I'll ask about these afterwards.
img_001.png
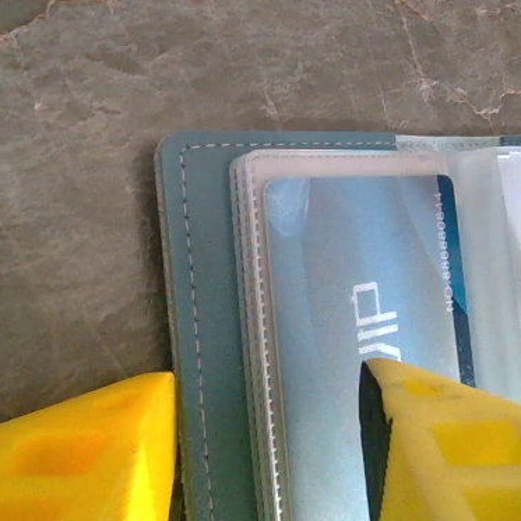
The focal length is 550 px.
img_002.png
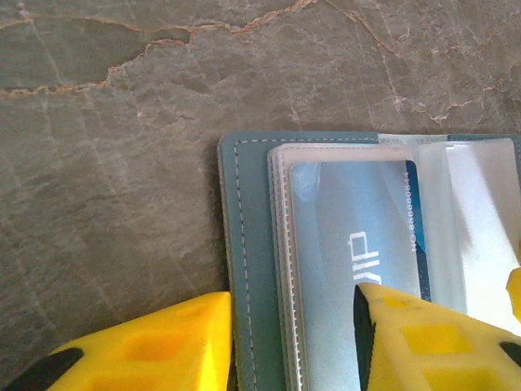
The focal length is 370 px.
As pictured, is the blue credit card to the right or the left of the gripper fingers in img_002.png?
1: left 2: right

2

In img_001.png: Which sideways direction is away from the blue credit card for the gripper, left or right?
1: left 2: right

1

